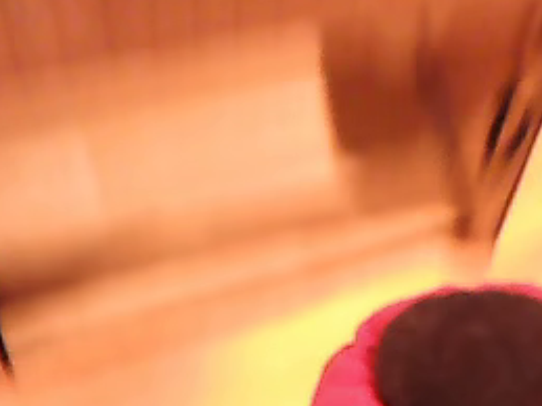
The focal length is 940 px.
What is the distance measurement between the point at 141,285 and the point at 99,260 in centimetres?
1.6

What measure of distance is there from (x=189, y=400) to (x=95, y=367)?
33mm

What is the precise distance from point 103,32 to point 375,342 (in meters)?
0.10

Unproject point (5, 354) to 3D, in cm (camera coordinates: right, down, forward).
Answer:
(-8.2, 4.8, 30.9)

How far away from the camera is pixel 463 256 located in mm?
341

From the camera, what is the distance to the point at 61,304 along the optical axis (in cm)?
30.2

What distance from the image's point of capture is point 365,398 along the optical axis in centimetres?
9.3

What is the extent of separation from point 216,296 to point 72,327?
0.04m

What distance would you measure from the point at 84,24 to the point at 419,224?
17.9 cm

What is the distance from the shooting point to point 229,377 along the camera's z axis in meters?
0.32

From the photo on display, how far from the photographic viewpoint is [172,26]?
0.18m

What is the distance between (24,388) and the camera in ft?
1.05

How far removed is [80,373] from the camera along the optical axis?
32.1 cm

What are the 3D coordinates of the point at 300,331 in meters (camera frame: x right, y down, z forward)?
(0.010, 0.045, 0.327)

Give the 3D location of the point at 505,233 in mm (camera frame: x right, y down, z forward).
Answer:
(93, 11, 368)

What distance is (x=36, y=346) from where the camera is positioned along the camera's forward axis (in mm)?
310

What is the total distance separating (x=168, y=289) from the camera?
1.019 feet
